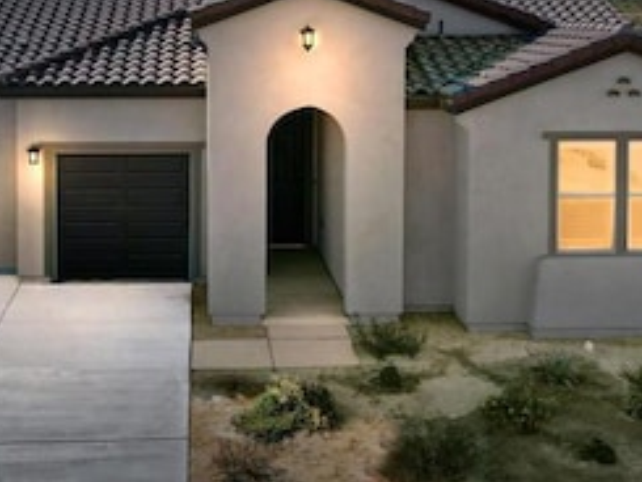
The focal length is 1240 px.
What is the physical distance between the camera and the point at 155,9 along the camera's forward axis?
841 inches

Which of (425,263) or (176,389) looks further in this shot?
(425,263)

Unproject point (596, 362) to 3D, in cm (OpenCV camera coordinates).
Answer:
(318, 141, 1478)

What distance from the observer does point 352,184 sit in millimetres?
16414

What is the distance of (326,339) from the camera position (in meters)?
15.8

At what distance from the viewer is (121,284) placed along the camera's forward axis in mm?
18319

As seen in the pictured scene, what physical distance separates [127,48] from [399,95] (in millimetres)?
4823

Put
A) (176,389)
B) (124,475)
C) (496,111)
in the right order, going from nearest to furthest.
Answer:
(124,475), (176,389), (496,111)

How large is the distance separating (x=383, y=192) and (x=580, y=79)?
286 cm

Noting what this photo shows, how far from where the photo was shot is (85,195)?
720 inches

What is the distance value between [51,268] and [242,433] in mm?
7156

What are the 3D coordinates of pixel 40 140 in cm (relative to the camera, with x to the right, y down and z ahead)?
(-409, -147, 1789)

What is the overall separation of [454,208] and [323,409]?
195 inches

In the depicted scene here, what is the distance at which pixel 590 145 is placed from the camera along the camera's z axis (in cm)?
1598

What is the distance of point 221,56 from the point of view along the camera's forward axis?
16.2 metres

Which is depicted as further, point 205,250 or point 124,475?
point 205,250

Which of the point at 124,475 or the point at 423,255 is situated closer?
the point at 124,475

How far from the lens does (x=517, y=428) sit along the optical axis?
1228 cm

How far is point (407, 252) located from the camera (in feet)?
55.3

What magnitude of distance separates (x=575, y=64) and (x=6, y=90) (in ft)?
25.8

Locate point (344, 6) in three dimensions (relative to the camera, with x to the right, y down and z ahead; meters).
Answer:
(0.30, -3.05, 16.16)

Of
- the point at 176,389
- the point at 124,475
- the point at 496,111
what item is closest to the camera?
the point at 124,475

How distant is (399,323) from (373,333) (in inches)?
38.6
